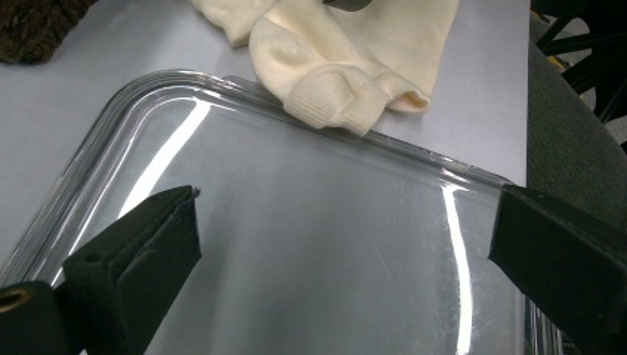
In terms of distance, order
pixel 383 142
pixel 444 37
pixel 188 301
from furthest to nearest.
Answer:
pixel 444 37, pixel 383 142, pixel 188 301

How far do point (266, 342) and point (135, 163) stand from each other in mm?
82

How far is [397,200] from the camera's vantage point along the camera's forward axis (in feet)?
0.473

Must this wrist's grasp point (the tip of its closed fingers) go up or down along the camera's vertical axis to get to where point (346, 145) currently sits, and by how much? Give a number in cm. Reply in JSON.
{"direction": "up", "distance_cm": 2.2}

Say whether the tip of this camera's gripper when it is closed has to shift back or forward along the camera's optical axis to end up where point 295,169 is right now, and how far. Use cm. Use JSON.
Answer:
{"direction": "forward", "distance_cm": 2.4}

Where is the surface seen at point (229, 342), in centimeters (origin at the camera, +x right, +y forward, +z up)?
(-2.8, 10.9, -5.6)

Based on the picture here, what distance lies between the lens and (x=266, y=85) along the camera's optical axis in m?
0.140

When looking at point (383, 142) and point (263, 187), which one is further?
point (383, 142)

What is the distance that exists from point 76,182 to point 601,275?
0.485 feet

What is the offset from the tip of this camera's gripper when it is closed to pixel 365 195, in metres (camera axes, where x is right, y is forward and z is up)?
(0.013, 0.028, 0.000)

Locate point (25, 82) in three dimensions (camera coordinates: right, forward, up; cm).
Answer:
(-11.1, 12.3, 3.7)

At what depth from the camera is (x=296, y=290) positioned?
0.394ft

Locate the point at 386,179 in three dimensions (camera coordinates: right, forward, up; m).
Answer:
(0.033, 0.146, -0.001)

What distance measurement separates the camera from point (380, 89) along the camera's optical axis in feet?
0.488

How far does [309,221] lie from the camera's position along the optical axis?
0.131 meters

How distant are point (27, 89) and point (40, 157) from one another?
3.0 cm

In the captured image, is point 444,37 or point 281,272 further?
point 444,37

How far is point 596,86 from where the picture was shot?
40.41 inches

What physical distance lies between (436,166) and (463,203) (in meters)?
0.021

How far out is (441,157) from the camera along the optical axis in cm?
15.7

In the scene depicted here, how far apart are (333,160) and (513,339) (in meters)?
0.108

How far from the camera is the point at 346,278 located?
12.6 cm

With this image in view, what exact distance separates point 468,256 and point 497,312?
2.6cm

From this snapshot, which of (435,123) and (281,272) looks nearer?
(281,272)

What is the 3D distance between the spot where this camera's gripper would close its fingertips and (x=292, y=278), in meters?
0.036

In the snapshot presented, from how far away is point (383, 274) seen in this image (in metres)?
0.131

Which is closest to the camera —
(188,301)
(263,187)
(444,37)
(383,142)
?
(188,301)
